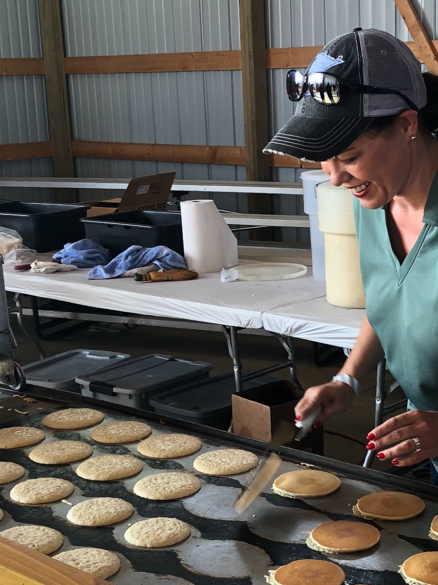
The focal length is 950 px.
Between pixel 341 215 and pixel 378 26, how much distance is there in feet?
13.6

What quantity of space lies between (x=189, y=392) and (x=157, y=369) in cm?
18

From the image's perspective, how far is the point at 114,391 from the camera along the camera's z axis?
3.07 meters

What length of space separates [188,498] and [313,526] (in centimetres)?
31

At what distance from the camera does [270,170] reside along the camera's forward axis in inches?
307

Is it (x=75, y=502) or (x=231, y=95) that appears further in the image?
(x=231, y=95)

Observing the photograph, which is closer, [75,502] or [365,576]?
[365,576]

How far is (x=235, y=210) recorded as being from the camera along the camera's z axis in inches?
320

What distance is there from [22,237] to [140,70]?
12.8ft

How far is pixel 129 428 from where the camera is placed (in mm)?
2236

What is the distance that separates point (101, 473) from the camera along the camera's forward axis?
6.67 ft

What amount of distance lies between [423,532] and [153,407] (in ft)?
5.05

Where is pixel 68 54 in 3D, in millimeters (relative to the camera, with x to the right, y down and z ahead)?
(-1376, -2190, 9285)

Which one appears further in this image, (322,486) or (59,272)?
(59,272)

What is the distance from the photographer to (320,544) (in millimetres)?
1587

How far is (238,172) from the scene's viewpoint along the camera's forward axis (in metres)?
8.04

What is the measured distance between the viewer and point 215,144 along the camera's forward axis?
26.8 feet

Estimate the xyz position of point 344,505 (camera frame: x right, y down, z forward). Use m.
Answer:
(0.23, 0.40, 1.74)

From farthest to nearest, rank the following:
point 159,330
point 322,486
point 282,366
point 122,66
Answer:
point 122,66 → point 159,330 → point 282,366 → point 322,486

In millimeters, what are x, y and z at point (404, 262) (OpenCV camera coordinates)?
(342, -55, 1743)

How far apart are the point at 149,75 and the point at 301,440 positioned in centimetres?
659

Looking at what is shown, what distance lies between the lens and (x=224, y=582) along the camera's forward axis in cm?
152

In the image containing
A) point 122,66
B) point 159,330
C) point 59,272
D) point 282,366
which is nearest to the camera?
point 282,366
